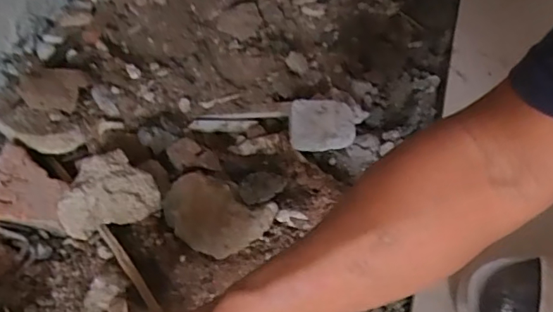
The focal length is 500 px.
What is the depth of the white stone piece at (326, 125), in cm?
58.8
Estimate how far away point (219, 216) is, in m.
0.49
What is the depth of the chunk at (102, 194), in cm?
49.2
